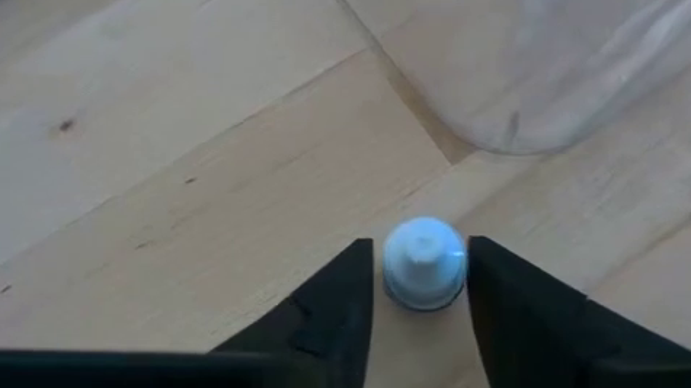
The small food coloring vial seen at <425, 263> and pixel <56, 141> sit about 121 mm from each other.
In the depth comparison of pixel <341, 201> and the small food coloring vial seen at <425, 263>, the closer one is the small food coloring vial seen at <425, 263>.
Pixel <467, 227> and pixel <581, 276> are 32 mm apart.
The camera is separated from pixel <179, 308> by 130 mm.
